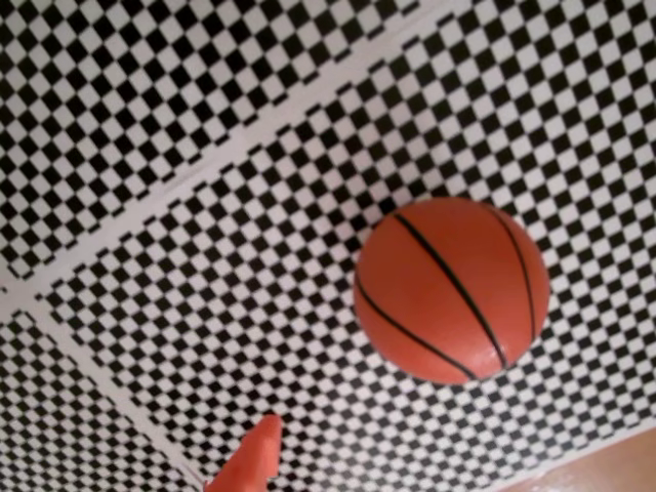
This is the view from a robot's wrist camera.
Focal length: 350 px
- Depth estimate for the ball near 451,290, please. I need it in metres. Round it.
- Approx. 0.10 m
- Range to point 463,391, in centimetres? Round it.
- Approx. 17 cm
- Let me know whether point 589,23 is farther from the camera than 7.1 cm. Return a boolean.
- True
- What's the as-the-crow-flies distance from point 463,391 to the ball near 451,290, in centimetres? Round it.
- Approx. 9 cm
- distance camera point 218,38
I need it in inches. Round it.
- Approx. 5 in
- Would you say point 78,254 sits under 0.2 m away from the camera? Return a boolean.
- True
